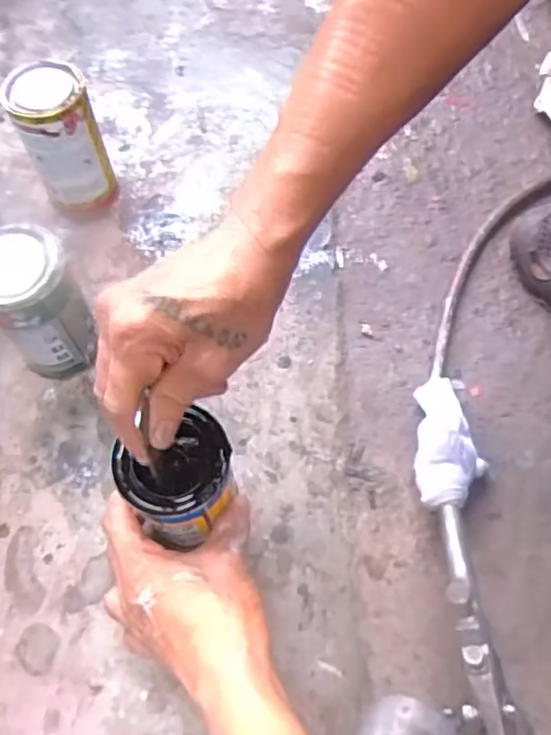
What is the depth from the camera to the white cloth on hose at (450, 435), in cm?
50.1
